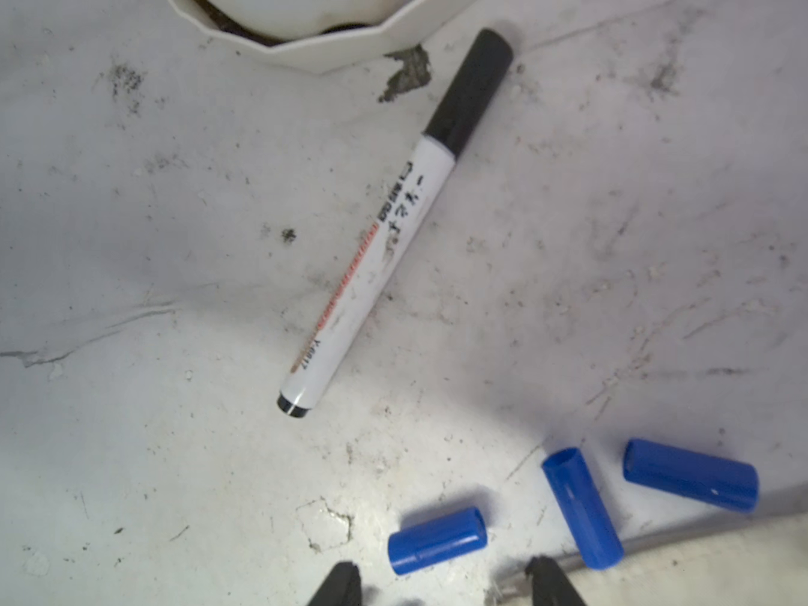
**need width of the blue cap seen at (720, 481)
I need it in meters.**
0.013 m

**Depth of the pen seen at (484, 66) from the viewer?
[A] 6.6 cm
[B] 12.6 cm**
[B]

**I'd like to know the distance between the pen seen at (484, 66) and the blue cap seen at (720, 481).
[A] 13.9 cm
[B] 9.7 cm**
[A]

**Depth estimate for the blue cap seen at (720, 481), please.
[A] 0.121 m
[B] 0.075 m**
[A]

